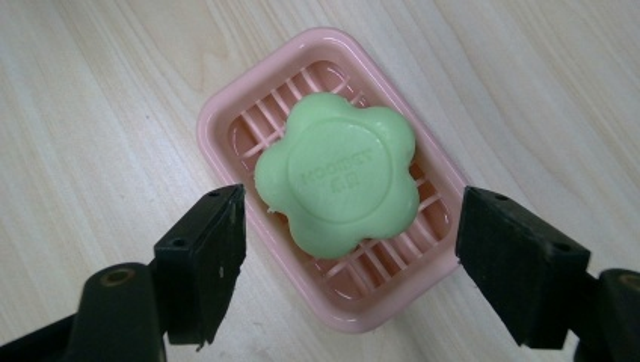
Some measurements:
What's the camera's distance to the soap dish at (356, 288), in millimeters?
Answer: 149mm
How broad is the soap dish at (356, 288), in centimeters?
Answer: 8.5cm
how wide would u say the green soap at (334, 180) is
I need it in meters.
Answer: 0.057m
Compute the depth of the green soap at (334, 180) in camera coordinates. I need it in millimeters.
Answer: 120mm
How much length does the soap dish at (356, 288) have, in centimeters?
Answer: 12.1cm
